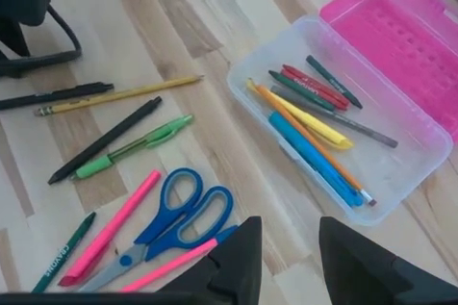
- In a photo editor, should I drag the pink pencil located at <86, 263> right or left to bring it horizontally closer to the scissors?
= right
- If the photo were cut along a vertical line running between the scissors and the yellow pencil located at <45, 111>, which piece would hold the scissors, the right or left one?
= right
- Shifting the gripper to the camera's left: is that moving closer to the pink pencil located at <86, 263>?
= yes
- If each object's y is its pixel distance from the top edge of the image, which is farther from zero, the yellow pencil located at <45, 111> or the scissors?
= the scissors
